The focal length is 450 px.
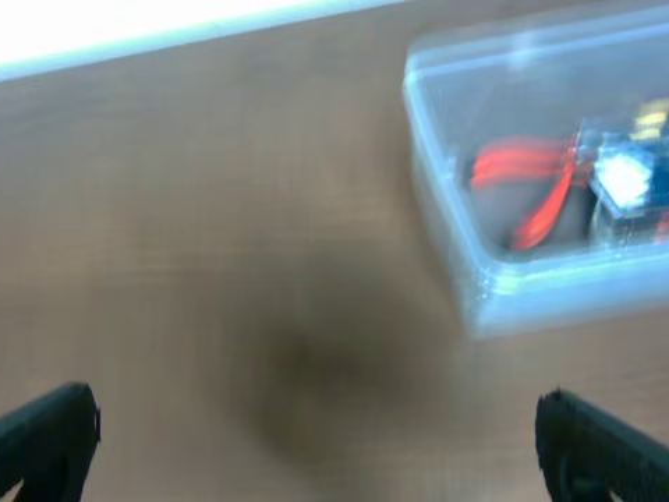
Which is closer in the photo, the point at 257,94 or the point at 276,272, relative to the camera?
the point at 276,272

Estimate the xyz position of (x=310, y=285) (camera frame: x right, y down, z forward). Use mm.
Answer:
(-19, 27, 353)

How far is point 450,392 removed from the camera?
0.298m

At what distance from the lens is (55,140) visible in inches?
18.86

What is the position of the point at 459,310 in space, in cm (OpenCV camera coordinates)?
(9.0, 4.3, 33.0)

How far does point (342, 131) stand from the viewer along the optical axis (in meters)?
0.446

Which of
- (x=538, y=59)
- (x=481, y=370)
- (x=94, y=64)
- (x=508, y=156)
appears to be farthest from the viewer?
(x=94, y=64)

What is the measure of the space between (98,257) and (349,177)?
0.231 metres

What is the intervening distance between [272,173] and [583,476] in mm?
374

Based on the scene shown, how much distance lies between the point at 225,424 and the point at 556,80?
0.350 meters

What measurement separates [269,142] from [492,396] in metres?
0.302

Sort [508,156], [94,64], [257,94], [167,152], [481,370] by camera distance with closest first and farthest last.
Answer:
[481,370], [508,156], [167,152], [257,94], [94,64]

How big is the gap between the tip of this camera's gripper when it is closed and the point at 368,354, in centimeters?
22.7

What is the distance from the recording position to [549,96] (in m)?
0.362

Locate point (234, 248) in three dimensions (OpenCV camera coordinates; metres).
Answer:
(-0.084, -0.002, 0.378)

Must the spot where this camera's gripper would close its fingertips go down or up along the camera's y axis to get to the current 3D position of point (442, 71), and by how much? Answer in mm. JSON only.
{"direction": "up", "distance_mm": 160}

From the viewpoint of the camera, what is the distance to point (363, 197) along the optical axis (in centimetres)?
39.7

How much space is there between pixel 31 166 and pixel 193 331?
28.5 cm

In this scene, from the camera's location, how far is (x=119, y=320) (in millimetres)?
349

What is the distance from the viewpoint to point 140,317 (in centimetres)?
34.9

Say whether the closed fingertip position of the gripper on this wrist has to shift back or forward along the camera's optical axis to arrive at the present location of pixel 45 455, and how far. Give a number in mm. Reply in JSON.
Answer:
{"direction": "back", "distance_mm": 18}

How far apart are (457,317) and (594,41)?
0.726 feet

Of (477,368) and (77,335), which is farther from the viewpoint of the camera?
(77,335)

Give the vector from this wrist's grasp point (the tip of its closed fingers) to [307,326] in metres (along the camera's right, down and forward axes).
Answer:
(-0.016, 0.022, 0.238)

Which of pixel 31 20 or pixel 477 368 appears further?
pixel 31 20

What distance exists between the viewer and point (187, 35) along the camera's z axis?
1.820 ft

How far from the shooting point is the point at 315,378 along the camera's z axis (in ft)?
1.019
